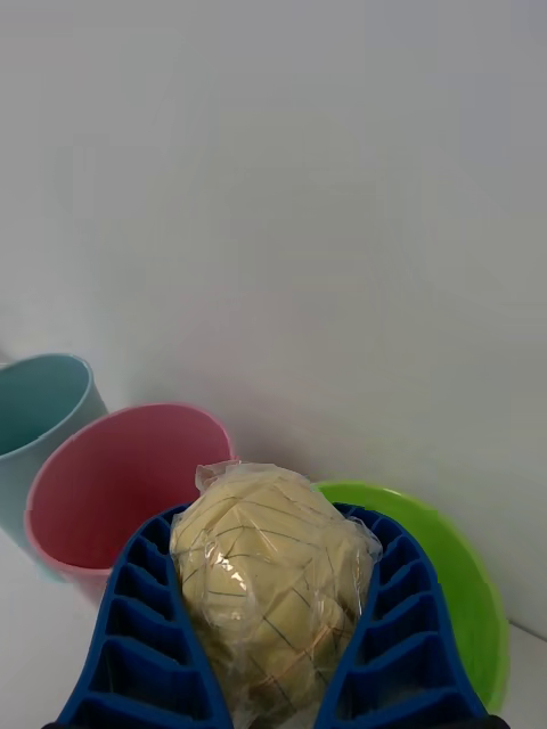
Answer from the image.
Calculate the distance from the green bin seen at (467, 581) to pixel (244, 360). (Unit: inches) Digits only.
11.1
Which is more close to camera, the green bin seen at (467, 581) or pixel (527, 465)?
green bin seen at (467, 581)
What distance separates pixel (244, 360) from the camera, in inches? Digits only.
18.5
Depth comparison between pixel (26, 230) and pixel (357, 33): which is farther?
pixel (26, 230)
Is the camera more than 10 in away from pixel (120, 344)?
yep
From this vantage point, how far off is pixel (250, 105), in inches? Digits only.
12.6
